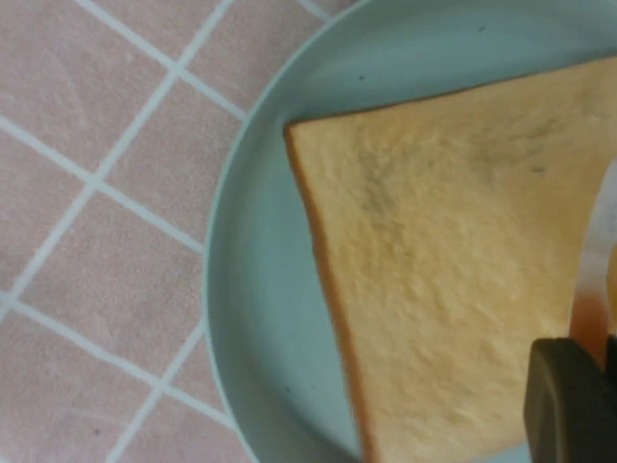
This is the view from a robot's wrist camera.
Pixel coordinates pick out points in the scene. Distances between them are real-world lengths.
[request] Report the point-to-point distance between the spot at x=136, y=24 and the spot at x=125, y=372.
[reply] 100 millimeters
[request] Quick one: depth of the spot at x=136, y=24?
[reply] 170 millimeters
[request] Who is nearer to the camera, the spot at x=125, y=372 or the spot at x=597, y=415?
[reply] the spot at x=597, y=415
[request] What's the depth of the spot at x=109, y=305 in this frame?
[reply] 172 millimeters
[request] In this picture, how far from the camera is the spot at x=553, y=103?
[reply] 179 millimeters
[request] From where this photo was taken, how far away is the spot at x=83, y=85?
[reply] 168 millimeters
